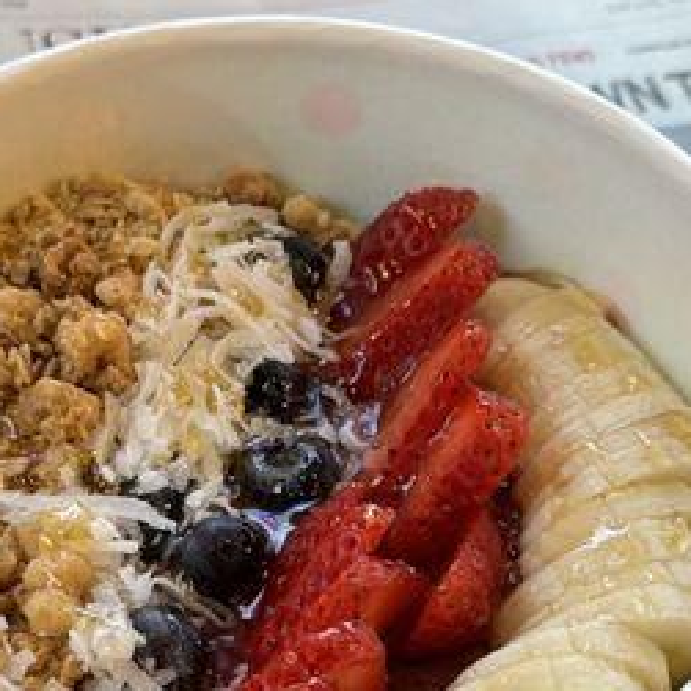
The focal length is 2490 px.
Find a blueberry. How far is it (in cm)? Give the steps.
Location: (284, 472)
Edges: (235, 480), (337, 463)
Size in the image = √((337 - 235)² + (480 - 463)²) = 103 px
True size ≈ 1.5 cm
Depth = focal length · true size / size in the image = 2490 · 1.5 / 103 = 36.3 cm
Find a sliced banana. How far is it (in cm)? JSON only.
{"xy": [573, 565], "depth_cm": 34.1}
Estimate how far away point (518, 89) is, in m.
0.378
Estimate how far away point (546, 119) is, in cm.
37.8
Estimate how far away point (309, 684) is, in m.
0.319
